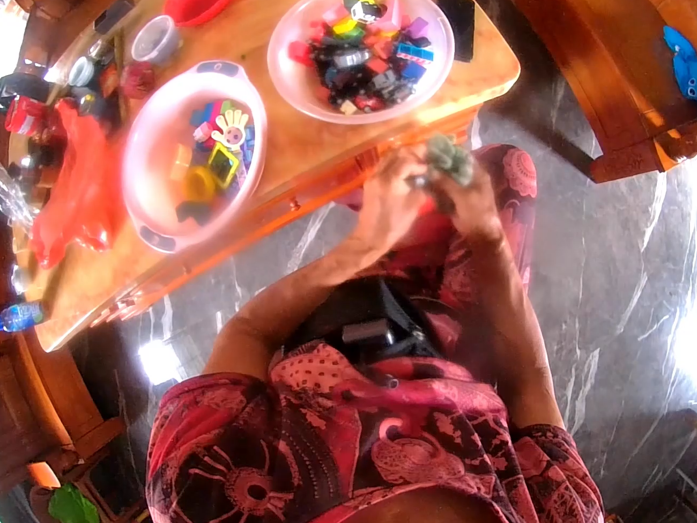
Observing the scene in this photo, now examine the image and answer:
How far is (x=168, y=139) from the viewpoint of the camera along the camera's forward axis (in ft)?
1.639

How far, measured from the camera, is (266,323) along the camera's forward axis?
1.190 ft

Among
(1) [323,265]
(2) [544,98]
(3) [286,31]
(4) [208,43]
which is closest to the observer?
(1) [323,265]

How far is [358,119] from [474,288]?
28.5cm

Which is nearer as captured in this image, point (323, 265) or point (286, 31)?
point (323, 265)

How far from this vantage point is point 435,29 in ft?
1.396

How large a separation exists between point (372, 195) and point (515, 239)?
20.9 cm

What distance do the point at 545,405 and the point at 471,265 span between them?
0.699 feet

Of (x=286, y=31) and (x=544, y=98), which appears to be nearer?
(x=286, y=31)

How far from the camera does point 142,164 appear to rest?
0.489 metres

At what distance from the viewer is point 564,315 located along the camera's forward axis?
40.73 inches

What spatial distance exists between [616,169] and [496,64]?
2.462ft

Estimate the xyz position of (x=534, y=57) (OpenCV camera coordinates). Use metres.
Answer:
(0.695, -0.800, 0.944)

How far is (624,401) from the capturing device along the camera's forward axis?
1.042 meters

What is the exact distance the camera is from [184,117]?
0.505 m

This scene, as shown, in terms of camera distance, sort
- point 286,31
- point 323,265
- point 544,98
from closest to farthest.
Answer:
point 323,265 < point 286,31 < point 544,98

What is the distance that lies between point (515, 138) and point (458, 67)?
660mm

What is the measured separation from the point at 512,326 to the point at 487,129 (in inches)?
35.33

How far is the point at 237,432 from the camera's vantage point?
20.5 centimetres

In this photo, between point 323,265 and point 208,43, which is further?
point 208,43

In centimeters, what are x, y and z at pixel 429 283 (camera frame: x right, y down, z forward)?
(11.7, 3.2, 46.9)

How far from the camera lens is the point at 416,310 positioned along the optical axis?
396 millimetres

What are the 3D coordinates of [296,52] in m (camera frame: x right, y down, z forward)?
(-0.096, -0.347, 0.468)
